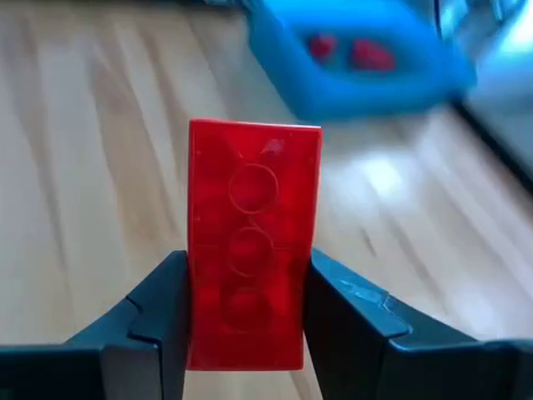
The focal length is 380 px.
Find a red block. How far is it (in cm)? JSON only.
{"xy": [254, 164], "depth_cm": 8.7}
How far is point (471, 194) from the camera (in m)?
0.42
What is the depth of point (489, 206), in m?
0.42
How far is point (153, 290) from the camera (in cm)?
7.9
